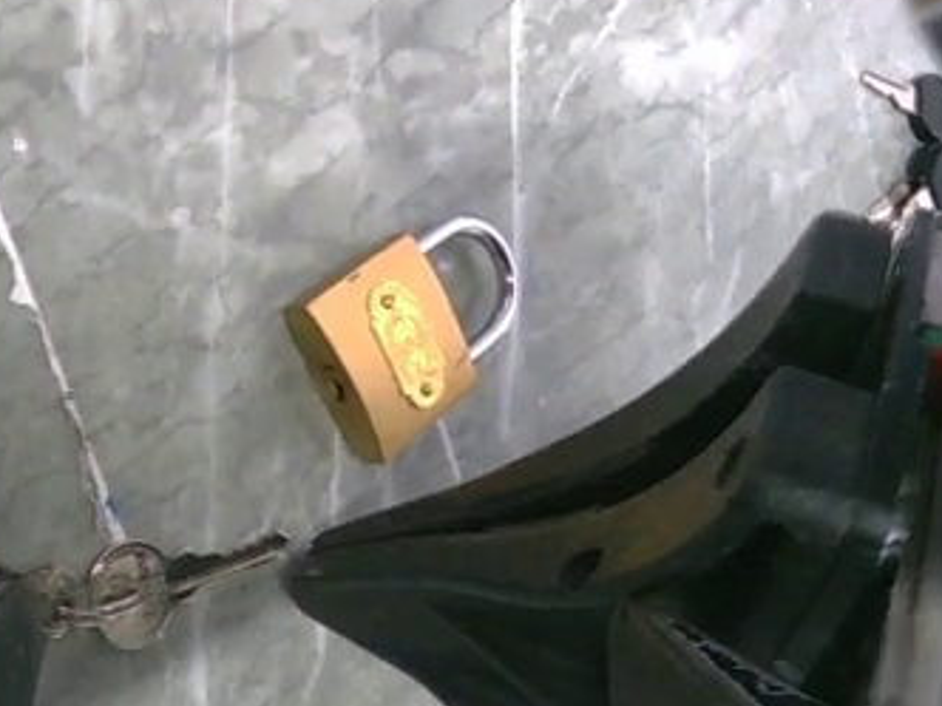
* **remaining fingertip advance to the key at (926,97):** 258 mm.
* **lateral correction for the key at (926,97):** Right.
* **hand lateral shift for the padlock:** Right by 10 mm.
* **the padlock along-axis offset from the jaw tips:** 79 mm.
